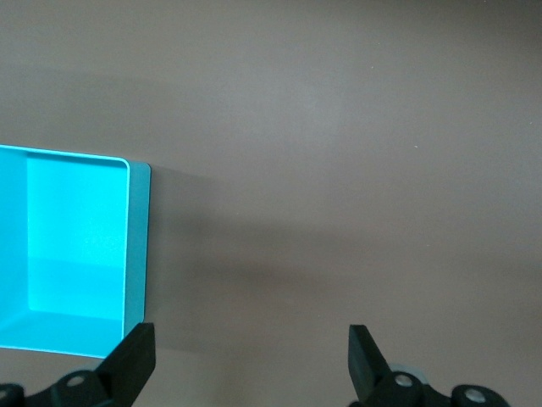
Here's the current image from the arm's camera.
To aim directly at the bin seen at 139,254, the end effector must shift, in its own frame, down.
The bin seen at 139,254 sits 45.0 centimeters from the gripper's fingertips.
